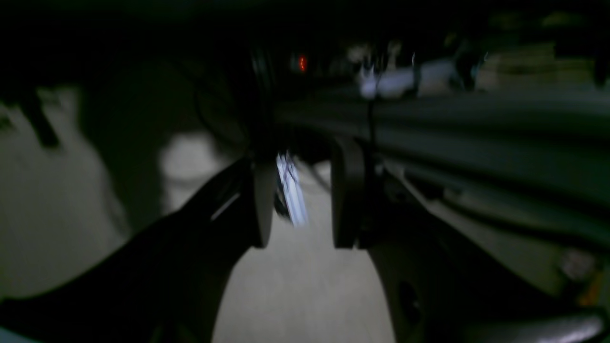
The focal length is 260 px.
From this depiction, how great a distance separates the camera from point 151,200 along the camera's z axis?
160 mm
